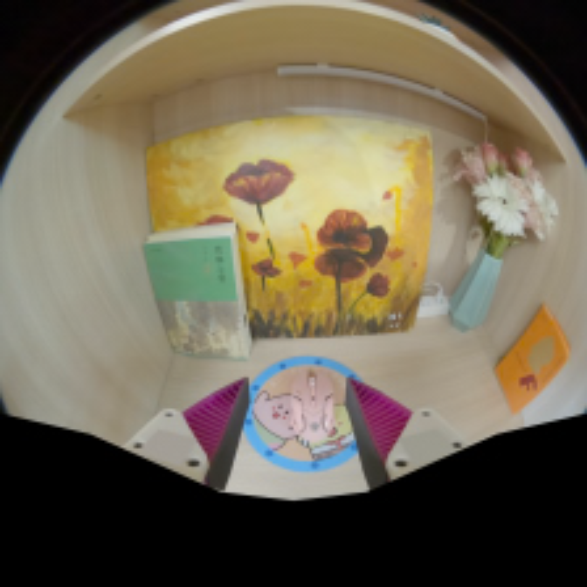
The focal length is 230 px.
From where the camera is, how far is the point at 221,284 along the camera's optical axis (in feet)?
1.16

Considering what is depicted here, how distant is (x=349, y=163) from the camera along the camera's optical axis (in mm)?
299

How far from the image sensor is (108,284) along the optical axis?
0.805ft

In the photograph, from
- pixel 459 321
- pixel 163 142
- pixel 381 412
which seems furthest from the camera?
pixel 459 321

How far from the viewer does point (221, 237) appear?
318 millimetres

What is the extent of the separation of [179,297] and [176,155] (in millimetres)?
247

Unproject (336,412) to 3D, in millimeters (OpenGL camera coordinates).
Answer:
(69, -193, -329)

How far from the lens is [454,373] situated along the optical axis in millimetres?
353

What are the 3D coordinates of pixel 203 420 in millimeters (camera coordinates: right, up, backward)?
(-45, -63, -94)

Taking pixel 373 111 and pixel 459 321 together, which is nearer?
pixel 373 111

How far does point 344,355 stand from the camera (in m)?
0.42

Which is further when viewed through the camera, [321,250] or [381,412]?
[321,250]

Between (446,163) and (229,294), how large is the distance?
48.8 centimetres

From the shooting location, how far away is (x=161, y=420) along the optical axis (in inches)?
3.28

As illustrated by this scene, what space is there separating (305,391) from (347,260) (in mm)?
223

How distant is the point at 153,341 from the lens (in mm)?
357

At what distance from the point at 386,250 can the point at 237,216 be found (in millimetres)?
252

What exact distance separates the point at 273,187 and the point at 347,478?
1.472ft

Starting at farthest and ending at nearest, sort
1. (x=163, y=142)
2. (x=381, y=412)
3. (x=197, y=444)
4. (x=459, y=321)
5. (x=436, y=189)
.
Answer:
(x=459, y=321)
(x=436, y=189)
(x=163, y=142)
(x=381, y=412)
(x=197, y=444)

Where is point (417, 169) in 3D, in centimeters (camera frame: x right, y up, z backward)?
(20.1, 20.0, -29.1)

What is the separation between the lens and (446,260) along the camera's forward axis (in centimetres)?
45.6

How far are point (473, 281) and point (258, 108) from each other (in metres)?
0.52
